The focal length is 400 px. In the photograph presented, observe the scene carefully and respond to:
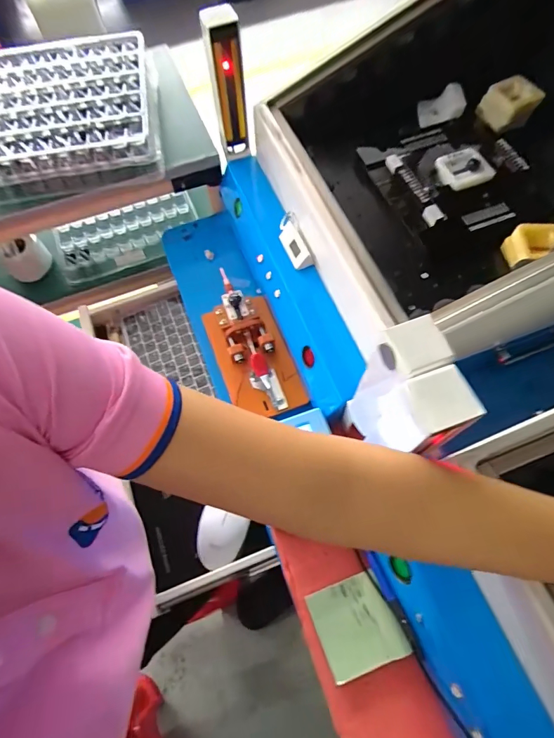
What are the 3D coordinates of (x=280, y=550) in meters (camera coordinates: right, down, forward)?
(0.003, 0.196, 0.423)

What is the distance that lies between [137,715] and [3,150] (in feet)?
3.402

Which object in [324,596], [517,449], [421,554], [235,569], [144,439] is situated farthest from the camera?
[235,569]

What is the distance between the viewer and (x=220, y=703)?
0.874 m

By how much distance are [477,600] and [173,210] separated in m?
0.723

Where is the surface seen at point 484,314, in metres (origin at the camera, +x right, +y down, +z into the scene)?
(0.178, -0.046, 0.344)

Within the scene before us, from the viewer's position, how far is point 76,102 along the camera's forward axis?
534mm

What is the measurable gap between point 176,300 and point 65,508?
18.51 inches

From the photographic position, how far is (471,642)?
328 millimetres

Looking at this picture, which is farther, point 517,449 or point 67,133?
point 67,133

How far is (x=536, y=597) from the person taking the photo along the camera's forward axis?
312 mm

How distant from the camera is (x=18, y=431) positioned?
0.550ft

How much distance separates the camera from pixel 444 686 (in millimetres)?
329

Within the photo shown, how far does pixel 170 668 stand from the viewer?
0.898 metres

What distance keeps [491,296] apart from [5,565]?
388 millimetres

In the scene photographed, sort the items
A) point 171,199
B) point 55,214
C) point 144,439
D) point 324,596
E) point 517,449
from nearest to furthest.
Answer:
1. point 144,439
2. point 517,449
3. point 324,596
4. point 55,214
5. point 171,199

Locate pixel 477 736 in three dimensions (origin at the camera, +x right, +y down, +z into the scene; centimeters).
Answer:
(15.6, 28.8, 30.9)

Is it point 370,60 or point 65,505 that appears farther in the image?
point 370,60

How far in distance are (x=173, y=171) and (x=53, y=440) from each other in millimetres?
486

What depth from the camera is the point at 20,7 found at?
6.480 feet

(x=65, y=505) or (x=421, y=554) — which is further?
(x=421, y=554)

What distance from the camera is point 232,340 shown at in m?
0.501

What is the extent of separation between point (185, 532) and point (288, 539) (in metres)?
0.281
